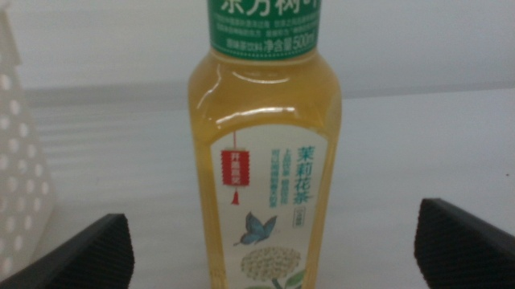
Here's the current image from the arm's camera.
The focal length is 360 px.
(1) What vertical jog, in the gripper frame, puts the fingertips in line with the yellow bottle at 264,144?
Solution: 2.3 cm up
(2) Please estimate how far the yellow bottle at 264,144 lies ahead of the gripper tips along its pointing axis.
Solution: roughly 2.0 cm
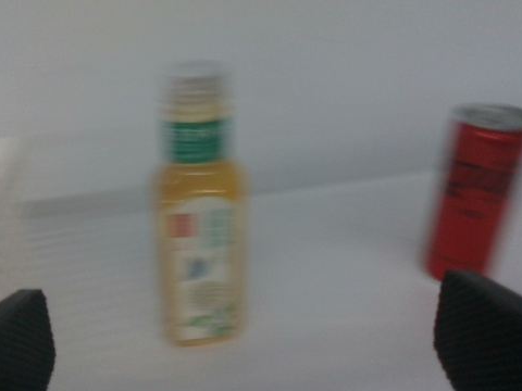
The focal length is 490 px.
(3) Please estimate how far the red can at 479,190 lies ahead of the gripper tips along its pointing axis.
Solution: roughly 23.5 cm
